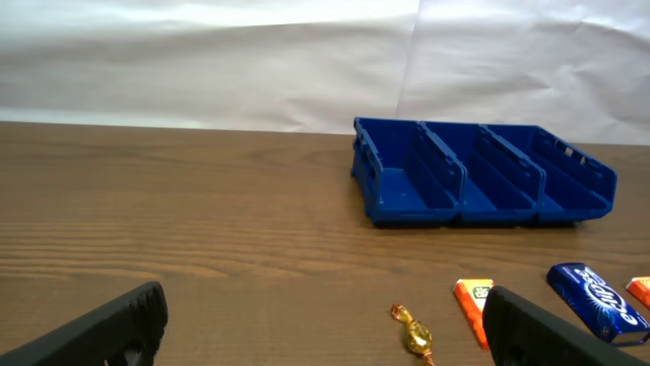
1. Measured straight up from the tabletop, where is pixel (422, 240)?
It's 0.0cm up.
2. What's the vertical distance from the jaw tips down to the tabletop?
The drop is 16.6cm.
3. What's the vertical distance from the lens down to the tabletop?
The camera is at 24.8cm.
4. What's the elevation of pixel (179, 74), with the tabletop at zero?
Its height is 9.5cm.
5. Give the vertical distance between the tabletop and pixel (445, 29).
It's 19.3cm up.
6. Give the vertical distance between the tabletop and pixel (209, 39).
Its height is 15.3cm.
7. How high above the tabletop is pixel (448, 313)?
It's 0.0cm up.
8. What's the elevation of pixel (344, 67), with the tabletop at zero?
Its height is 12.4cm.
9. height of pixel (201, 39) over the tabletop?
Its height is 15.2cm.
